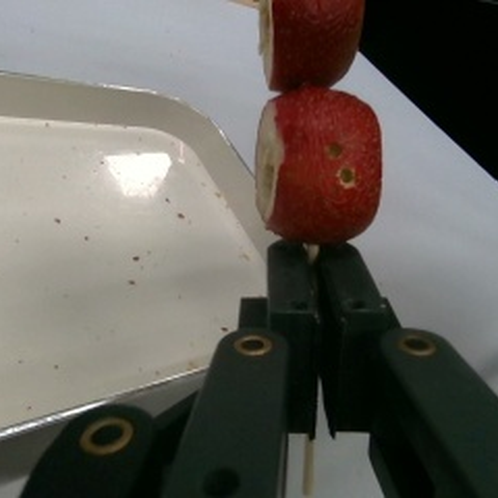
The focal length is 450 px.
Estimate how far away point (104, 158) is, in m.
0.201
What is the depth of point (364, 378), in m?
0.073
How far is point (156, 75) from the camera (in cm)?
28.3
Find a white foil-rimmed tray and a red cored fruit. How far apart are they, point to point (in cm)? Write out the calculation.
White foil-rimmed tray: pixel (46, 239), depth ≈ 15.8 cm
Red cored fruit: pixel (318, 146), depth ≈ 7.0 cm
Difference across the image ≈ 8.5 cm
Depth difference = 15.8 − 7.0 = 8.8 cm
Total distance = √(difference across the image² + depth difference²) = √(8.5² + 8.8²) = 12.2 cm
